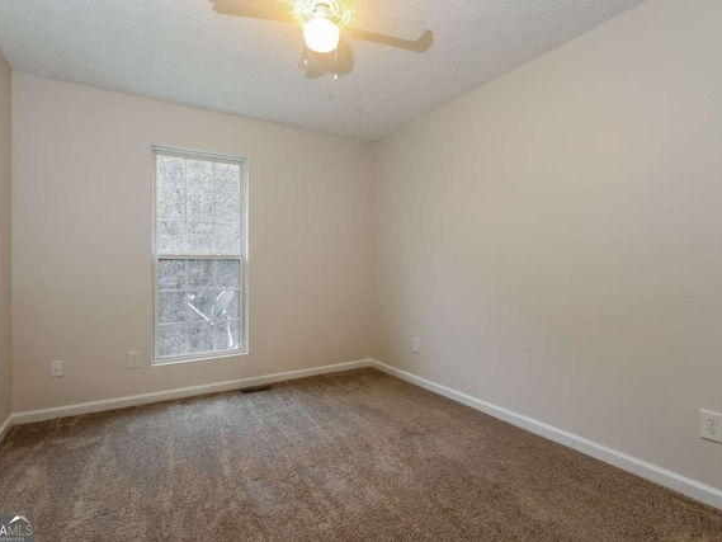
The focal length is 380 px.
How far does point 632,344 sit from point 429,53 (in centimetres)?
207

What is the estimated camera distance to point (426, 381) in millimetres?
3410

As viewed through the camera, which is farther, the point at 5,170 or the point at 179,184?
the point at 179,184

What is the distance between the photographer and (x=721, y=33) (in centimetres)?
172

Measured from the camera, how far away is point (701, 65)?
1.78 metres

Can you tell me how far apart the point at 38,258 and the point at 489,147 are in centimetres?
335

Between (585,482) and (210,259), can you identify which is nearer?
(585,482)

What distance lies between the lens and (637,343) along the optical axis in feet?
6.63

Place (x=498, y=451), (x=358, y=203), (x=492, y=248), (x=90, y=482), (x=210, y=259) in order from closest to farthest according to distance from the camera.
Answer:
(x=90, y=482), (x=498, y=451), (x=492, y=248), (x=210, y=259), (x=358, y=203)

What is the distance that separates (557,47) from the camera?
234cm

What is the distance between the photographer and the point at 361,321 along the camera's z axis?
13.5 feet

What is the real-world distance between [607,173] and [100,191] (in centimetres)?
344

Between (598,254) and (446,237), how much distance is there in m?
1.23

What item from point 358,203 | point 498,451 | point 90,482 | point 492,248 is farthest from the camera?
point 358,203

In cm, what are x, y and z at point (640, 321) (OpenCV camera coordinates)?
(148, 27, 201)

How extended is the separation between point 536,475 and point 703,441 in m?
0.78

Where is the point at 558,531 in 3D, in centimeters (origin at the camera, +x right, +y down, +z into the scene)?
(83, 109, 159)

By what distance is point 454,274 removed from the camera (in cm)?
313

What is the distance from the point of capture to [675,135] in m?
1.86

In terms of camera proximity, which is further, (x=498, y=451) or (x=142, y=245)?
(x=142, y=245)

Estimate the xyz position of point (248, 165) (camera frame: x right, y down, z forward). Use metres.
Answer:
(-1.03, -0.96, 3.45)

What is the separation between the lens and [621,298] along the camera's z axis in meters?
2.08

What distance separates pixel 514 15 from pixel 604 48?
0.56 m
